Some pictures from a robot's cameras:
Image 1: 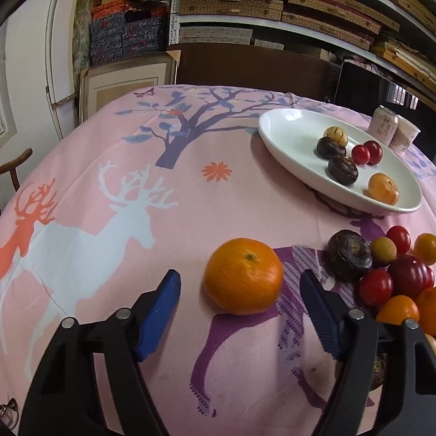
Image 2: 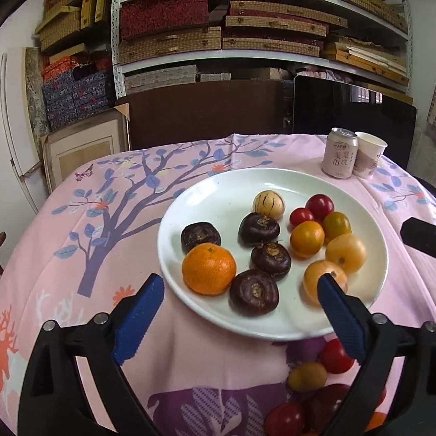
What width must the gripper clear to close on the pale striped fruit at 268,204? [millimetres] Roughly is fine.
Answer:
39 millimetres
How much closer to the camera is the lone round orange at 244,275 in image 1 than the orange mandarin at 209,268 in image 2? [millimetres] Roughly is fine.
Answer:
57 millimetres
